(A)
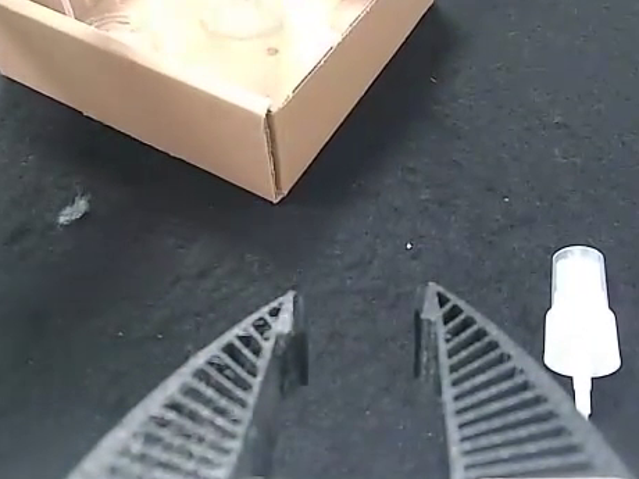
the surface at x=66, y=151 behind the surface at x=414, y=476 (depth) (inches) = 2.9
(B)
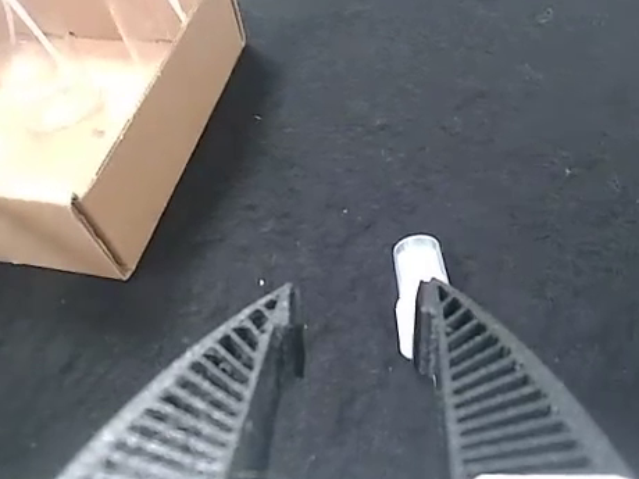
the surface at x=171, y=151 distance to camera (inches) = 10.7
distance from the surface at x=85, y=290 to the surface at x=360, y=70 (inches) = 6.4
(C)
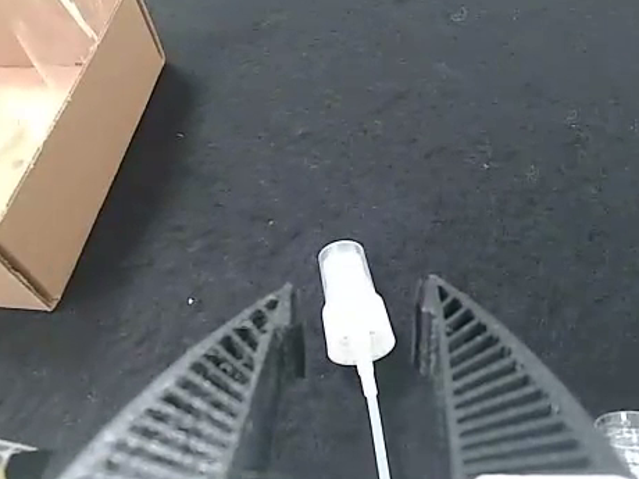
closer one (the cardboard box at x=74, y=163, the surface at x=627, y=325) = surface at x=627, y=325
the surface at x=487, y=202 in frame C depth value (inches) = 9.9
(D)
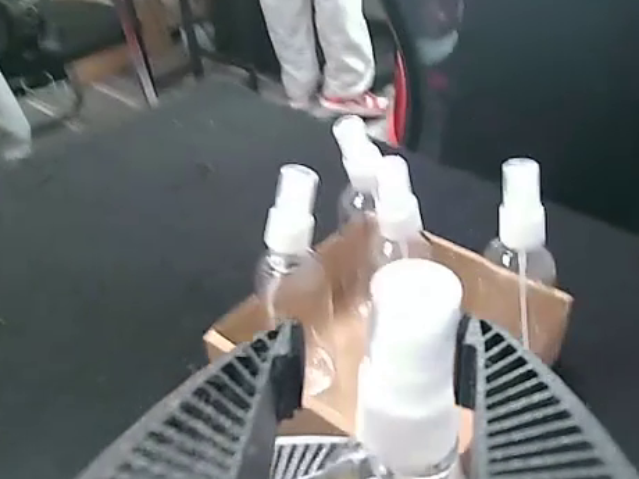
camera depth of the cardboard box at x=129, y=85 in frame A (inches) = 9.4
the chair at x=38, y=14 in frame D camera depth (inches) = 63.8
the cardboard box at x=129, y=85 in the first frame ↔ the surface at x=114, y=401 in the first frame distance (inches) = 4.5
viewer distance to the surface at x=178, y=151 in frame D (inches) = 22.8
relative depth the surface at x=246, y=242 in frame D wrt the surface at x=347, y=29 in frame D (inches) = -42.8
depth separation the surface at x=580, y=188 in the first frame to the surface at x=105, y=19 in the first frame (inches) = 2.5
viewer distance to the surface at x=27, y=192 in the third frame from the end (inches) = 8.7
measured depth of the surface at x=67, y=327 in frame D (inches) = 16.9
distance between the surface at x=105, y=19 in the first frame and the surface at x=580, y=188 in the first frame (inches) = 9.4
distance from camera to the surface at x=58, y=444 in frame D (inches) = 14.3
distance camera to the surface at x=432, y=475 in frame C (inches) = 7.8
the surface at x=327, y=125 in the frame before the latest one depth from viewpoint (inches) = 11.4
